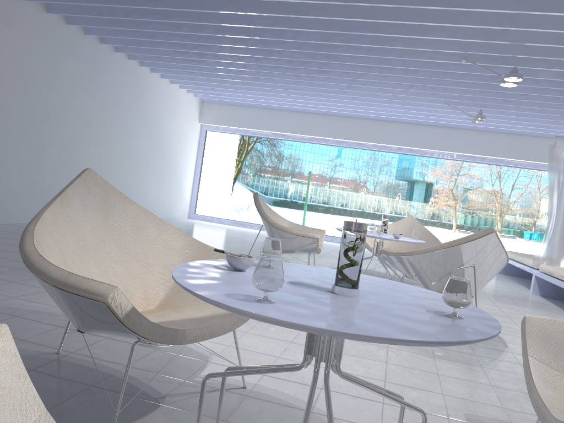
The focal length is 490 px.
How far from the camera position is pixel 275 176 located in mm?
11555

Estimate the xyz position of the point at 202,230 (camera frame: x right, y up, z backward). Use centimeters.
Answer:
(-132, -32, -812)

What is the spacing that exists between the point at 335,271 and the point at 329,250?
6.22 m

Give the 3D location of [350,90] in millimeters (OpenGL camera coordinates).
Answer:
(1011, 1806, -7262)

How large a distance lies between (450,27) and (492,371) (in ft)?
10.9

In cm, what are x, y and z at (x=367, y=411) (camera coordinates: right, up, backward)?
(32, -75, -184)

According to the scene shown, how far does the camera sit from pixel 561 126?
7.86 meters

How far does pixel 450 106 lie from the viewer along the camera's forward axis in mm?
7101

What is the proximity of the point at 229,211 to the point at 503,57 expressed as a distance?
7752mm

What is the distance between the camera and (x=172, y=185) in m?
9.38

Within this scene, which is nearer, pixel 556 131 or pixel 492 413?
pixel 492 413

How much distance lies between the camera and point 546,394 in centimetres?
140

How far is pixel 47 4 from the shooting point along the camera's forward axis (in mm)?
5632

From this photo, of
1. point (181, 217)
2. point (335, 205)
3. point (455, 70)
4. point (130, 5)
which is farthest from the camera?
point (335, 205)

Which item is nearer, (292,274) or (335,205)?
(292,274)

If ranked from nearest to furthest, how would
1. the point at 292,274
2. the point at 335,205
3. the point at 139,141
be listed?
the point at 292,274, the point at 139,141, the point at 335,205

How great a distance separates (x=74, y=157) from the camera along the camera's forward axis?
649 cm

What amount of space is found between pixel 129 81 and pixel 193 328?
6716 millimetres

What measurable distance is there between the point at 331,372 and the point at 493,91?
5487 millimetres

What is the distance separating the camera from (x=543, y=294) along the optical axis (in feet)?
19.6

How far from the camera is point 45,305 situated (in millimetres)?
2603

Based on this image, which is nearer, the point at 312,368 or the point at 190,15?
the point at 312,368

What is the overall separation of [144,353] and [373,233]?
112 inches
